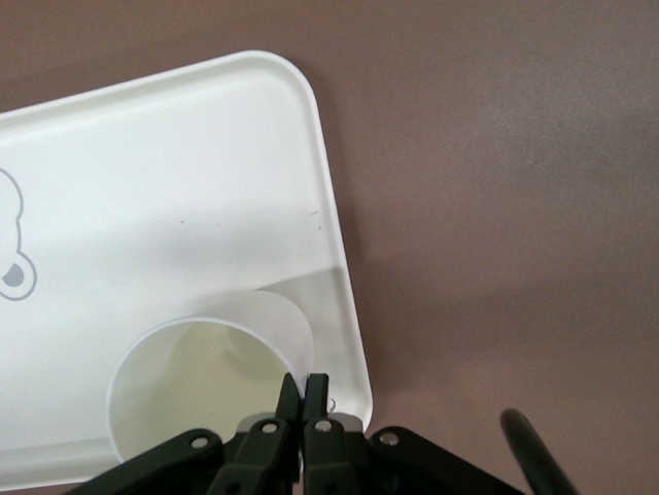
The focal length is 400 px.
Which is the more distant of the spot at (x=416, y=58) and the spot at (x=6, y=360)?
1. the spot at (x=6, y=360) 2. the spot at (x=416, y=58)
1
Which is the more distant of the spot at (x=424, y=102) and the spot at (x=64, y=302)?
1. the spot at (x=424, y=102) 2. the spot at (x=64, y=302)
2
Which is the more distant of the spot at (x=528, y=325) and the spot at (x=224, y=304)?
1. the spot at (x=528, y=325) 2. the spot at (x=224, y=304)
1
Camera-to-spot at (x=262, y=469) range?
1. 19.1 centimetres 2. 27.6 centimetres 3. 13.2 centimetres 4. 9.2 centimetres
4
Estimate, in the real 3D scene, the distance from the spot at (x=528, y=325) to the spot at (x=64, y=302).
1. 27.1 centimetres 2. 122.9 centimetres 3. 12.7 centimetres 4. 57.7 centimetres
1
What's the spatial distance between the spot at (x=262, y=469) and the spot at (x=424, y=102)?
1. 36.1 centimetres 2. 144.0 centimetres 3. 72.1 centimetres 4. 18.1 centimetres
4
